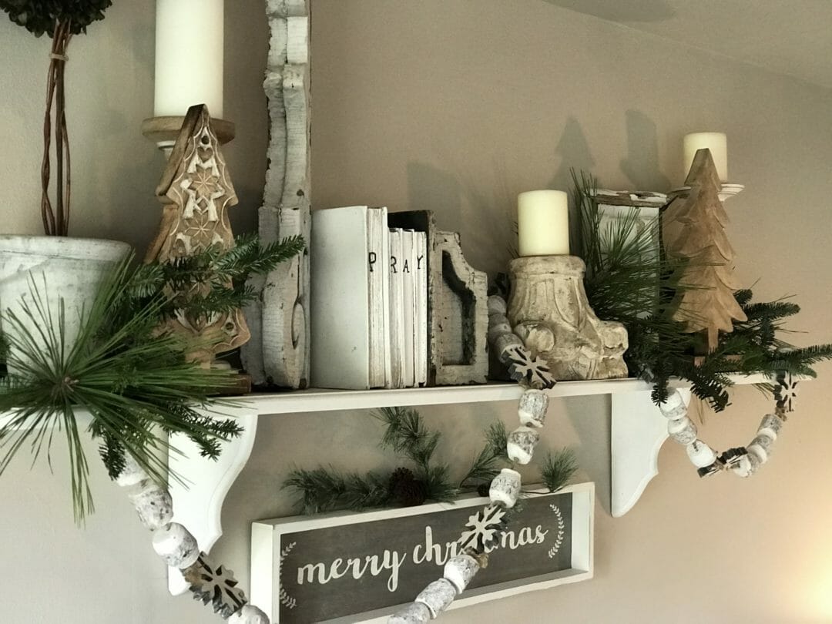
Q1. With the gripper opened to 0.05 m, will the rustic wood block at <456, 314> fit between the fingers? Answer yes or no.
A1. No.

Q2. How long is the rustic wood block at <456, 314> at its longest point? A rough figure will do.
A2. 0.2 m or so.

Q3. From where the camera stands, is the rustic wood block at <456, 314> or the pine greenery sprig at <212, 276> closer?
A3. The pine greenery sprig is closer.

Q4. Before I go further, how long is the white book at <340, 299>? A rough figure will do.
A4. Somewhere around 0.2 m.

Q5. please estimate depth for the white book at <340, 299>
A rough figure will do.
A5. I'd say 1.6 m.

